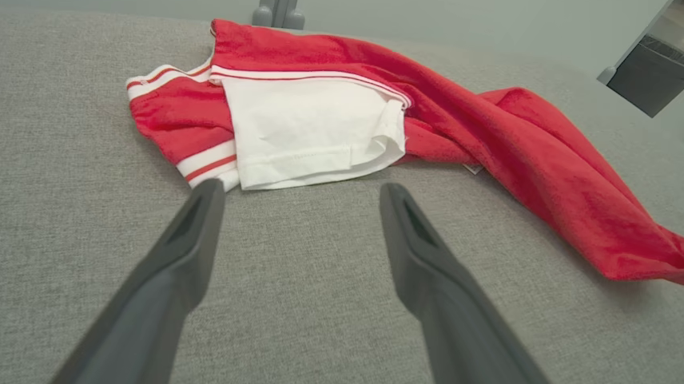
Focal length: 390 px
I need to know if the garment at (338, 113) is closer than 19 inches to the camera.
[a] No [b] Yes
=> b
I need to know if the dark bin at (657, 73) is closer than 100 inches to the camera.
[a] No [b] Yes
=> b
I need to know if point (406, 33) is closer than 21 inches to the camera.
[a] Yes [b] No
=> b
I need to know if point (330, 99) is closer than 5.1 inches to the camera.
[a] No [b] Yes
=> a
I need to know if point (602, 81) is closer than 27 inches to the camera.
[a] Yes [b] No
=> b
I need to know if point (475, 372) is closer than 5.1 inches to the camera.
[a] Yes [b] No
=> a
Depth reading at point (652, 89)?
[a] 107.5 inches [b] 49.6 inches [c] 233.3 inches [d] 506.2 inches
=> b
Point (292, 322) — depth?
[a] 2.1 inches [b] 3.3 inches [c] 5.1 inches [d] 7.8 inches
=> d
